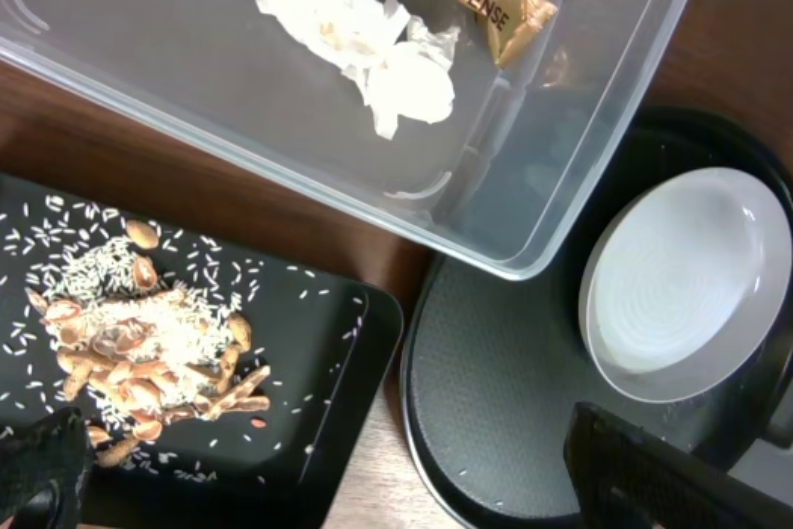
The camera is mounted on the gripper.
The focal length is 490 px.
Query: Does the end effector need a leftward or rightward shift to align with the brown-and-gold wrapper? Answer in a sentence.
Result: For alignment with the brown-and-gold wrapper, the direction of travel is right.
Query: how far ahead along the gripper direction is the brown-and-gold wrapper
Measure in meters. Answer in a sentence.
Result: Ignoring sideways offset, the brown-and-gold wrapper is ahead of the fingertips along the gripper's axis by 0.244 m.
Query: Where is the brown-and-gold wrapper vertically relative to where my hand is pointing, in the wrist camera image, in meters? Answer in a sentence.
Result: On the wrist cam picture, the brown-and-gold wrapper is away from where the fingers aim, vertically, by 0.077 m up.
